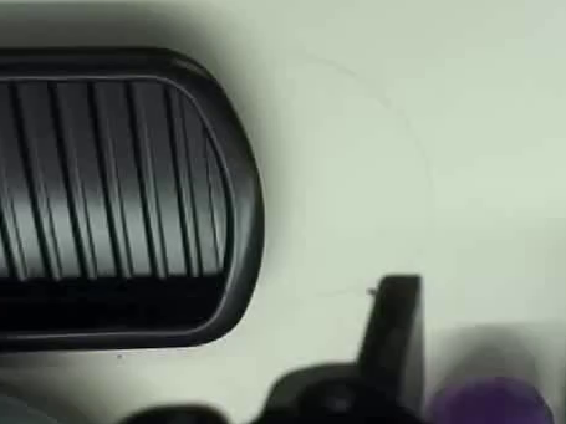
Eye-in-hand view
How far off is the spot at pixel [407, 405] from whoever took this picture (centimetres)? 12.5
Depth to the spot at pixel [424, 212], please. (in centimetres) 46.7
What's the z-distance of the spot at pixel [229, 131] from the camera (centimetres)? 43.7
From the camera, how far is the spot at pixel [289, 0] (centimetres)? 43.3
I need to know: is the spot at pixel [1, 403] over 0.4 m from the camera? yes
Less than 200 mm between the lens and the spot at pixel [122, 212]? no
